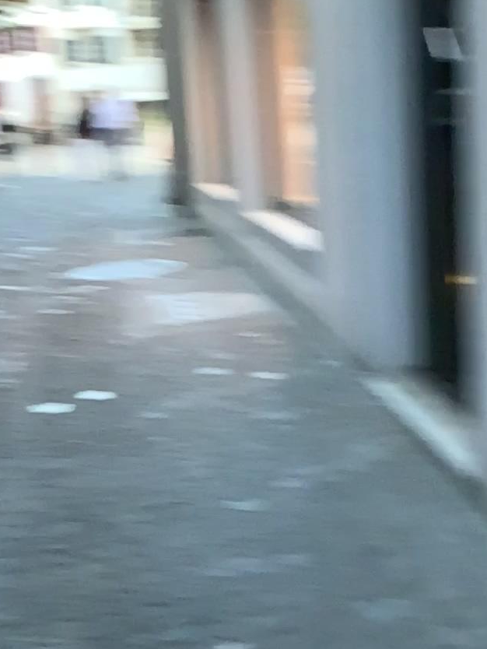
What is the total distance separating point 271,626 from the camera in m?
2.73

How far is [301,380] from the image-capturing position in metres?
4.81

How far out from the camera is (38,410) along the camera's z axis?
4.60 meters

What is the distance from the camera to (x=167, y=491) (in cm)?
367

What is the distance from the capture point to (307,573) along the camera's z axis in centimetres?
299
